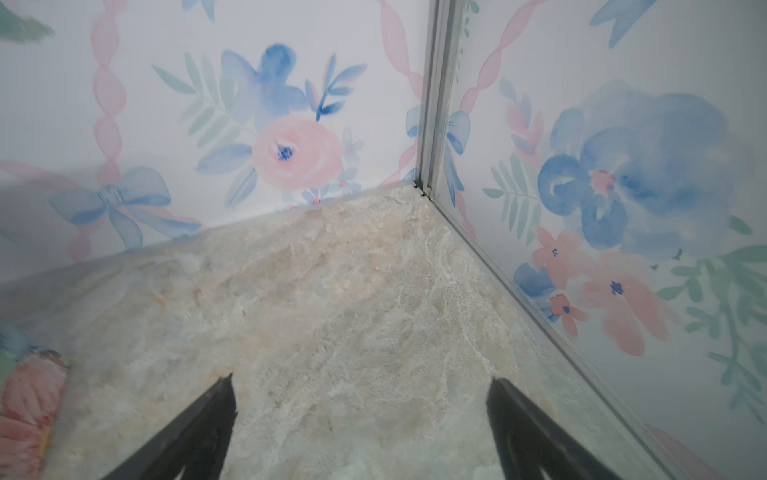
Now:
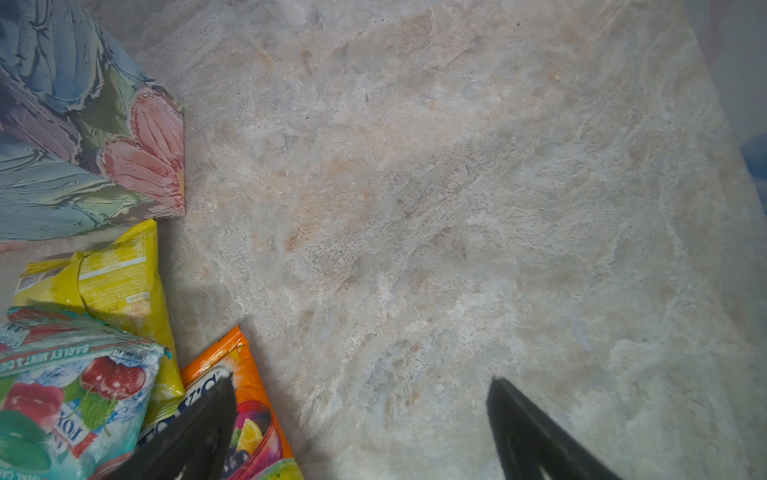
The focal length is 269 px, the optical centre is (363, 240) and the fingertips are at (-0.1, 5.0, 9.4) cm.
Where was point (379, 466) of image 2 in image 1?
out of view
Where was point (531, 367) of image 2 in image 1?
out of view
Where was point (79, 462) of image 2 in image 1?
out of view
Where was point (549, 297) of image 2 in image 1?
[408, 446]
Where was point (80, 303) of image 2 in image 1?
out of view
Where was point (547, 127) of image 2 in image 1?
[378, 301]
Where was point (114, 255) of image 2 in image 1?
out of view
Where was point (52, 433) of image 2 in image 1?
out of view
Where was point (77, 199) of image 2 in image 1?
out of view
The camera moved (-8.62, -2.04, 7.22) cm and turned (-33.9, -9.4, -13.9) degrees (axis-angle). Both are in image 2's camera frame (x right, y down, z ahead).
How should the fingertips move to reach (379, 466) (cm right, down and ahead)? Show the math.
Same point in image 1: out of view, so can't triangulate
Depth by eye ≈ 19.4 cm
Right of the camera ≈ 1.2 cm
Down from the camera ≈ 15.3 cm
Offset = (right, down, depth) - fingertips = (1.2, 15.3, 19.4) - (-0.1, 5.0, 9.4) = (1.3, 10.3, 10.0) cm
Between the fingers? no
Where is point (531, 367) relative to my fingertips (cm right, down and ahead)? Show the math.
Same point in image 1: out of view, so can't triangulate
Depth by eye ≈ 20.1 cm
Right of the camera ≈ 12.6 cm
Down from the camera ≈ 8.9 cm
Offset = (right, down, depth) - fingertips = (12.6, 8.9, 20.1) - (-0.1, 5.0, 9.4) = (12.7, 3.9, 10.7) cm
Between the fingers? no
